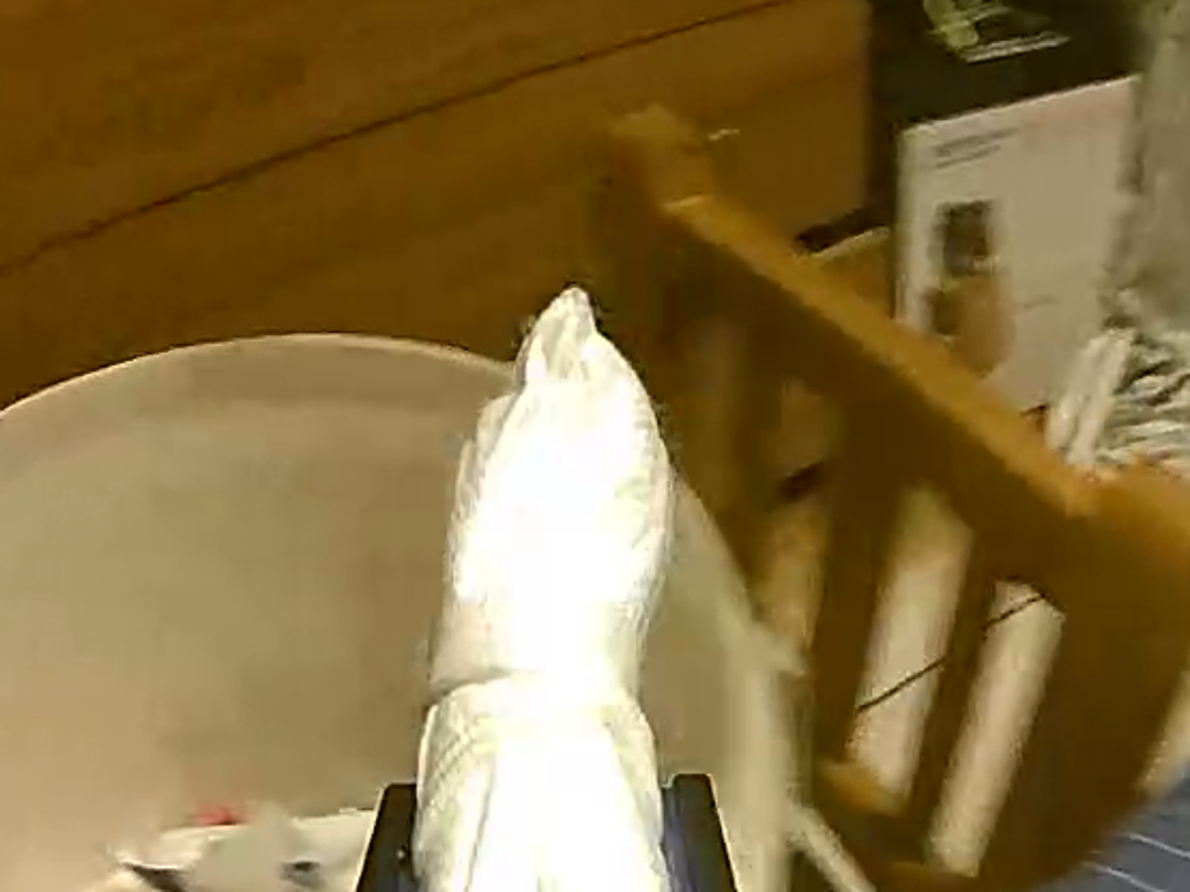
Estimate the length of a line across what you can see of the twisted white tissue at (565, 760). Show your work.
True span ≈ 2.1 cm
Opposite edges: (416, 753), (659, 765)
Span in pixels = √((659 - 416)² + (765 - 753)²) = 243 px
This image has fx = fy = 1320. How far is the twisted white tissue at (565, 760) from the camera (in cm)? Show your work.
Depth = focal length × true span / span in pixels = 1320 × 2.1 / 243 = 11.4 cm
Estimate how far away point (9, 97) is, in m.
0.570
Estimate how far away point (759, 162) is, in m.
0.839
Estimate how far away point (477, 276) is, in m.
0.778
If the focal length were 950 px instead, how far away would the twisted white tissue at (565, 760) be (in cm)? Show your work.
Depth = focal length × true span / span in pixels = 950 × 2.1 / 243 = 8.2 cm
